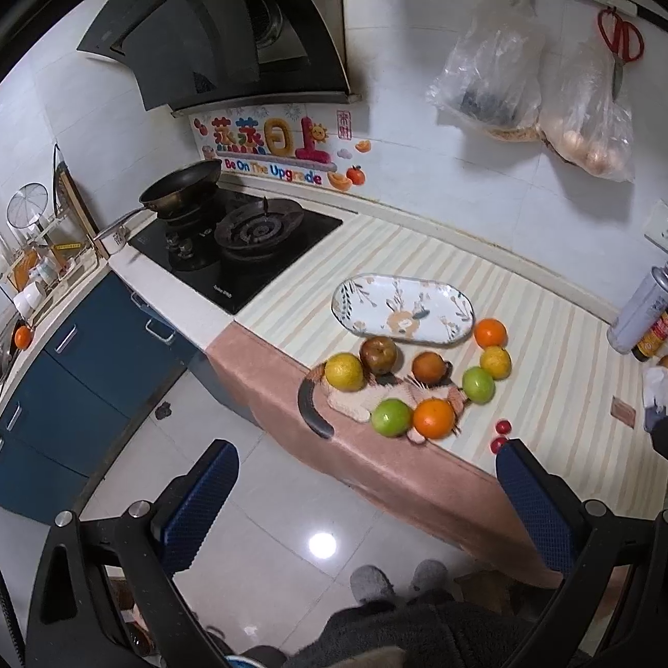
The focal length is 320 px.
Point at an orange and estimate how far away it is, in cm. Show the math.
Pixel: (434, 416)
Opposite edges: (412, 418), (455, 418)
Apparent span = 455 − 412 = 43 px
Actual span ≈ 6.6 cm
Distance = focal length × actual span / apparent span = 320 × 6.6 / 43 = 49.1 cm
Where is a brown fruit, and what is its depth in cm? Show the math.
Pixel: (377, 353)
Opposite edges: (359, 355), (397, 355)
Apparent span = 397 − 359 = 38 px
Actual span ≈ 6.2 cm
Distance = focal length × actual span / apparent span = 320 × 6.2 / 38 = 52.2 cm
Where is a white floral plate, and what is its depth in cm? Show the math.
Pixel: (408, 309)
Opposite edges: (332, 300), (474, 317)
Apparent span = √((474 − 332)² + (317 − 300)²) = 143 px
Actual span ≈ 28.2 cm
Distance = focal length × actual span / apparent span = 320 × 28.2 / 143 = 63.1 cm
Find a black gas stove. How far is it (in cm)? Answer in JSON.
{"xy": [231, 274], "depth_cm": 70.9}
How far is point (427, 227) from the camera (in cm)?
75.9
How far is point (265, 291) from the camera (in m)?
0.676
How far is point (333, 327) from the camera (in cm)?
61.4
